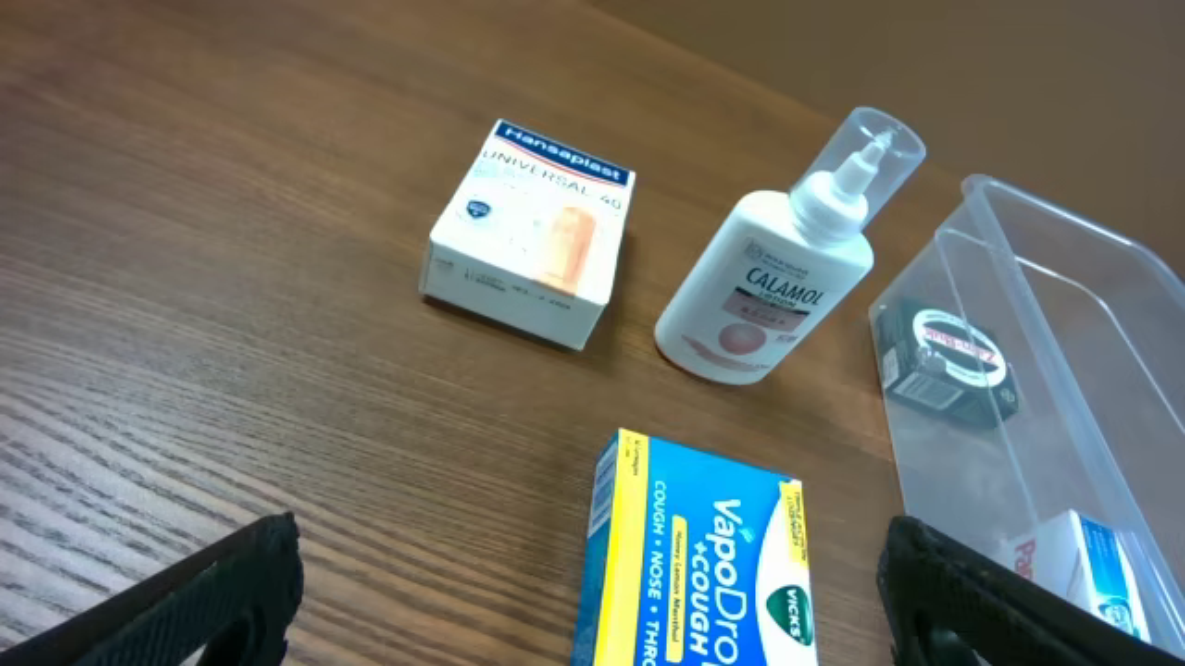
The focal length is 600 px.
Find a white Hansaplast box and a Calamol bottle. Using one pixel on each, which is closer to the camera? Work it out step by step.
White Hansaplast box: pixel (524, 241), depth ≈ 26.3 cm
Calamol bottle: pixel (784, 261), depth ≈ 23.9 cm
Compare the depths: 23.9 < 26.3
Answer: Calamol bottle
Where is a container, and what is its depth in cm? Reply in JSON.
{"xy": [1056, 293], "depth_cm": 35.3}
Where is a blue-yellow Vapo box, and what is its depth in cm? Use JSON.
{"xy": [697, 567], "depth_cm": 20.4}
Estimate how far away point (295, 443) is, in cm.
21.6
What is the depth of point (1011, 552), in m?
0.225
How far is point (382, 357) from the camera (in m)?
0.250
